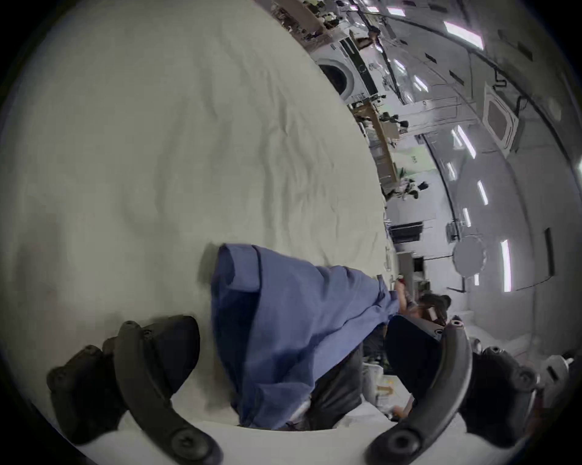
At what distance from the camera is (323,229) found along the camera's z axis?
0.237m

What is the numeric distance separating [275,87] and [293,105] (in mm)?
45

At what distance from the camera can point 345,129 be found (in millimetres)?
553

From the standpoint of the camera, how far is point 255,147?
0.149 m

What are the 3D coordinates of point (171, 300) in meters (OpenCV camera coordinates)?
(-0.065, 0.037, 0.075)

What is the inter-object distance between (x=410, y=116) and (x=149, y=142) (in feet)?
24.619

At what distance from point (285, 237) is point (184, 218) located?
3.80 inches

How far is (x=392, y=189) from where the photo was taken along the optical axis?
3989 mm

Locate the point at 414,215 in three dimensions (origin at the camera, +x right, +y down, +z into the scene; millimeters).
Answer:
(3610, -492, 4254)

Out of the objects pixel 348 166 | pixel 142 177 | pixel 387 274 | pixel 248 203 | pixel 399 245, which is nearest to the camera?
pixel 142 177

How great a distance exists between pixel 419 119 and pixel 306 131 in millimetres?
7454

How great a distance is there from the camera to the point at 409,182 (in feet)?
11.320

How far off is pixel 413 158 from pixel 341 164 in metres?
5.653

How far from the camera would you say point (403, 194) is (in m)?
3.519

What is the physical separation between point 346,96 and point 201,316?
66.28 inches

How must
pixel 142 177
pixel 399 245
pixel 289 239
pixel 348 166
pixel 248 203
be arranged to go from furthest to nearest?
pixel 399 245 → pixel 348 166 → pixel 289 239 → pixel 248 203 → pixel 142 177

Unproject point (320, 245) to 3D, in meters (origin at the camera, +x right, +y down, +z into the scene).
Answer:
(0.039, 0.018, 0.224)

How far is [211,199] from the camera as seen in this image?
0.106 m

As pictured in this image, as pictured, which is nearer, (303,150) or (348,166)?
(303,150)

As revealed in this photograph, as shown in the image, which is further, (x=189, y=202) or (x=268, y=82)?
(x=268, y=82)

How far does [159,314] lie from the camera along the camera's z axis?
6.8 centimetres

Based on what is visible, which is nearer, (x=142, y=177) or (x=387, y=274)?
(x=142, y=177)

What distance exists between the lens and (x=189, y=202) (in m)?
0.093
